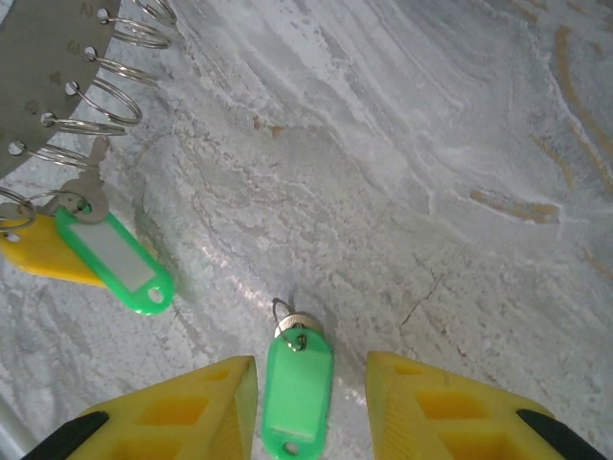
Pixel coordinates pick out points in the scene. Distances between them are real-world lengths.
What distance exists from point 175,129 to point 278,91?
0.042 metres

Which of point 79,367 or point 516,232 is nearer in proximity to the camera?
point 516,232

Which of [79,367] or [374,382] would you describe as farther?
[79,367]

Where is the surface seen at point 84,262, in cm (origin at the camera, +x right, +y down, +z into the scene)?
(-7.0, 1.0, 11.7)

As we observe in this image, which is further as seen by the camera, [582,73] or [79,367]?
[79,367]

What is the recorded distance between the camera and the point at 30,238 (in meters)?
0.109

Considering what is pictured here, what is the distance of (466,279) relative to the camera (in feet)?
0.366

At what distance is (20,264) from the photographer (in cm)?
10.7

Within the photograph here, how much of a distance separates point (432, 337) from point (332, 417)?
0.043 metres

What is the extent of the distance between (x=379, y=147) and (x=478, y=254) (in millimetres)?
44

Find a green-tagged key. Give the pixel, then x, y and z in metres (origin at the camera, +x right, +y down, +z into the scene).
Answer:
(116, 260), at (-0.062, 0.010, 0.121)

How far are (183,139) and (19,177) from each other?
0.274 feet

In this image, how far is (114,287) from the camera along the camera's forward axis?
12.1cm

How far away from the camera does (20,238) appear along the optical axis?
0.351 feet

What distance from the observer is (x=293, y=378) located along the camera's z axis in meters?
0.124

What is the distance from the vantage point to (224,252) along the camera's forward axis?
0.134 m

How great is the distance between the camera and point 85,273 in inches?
4.62

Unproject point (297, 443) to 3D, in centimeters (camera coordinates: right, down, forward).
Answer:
(-0.4, 7.3, 12.7)
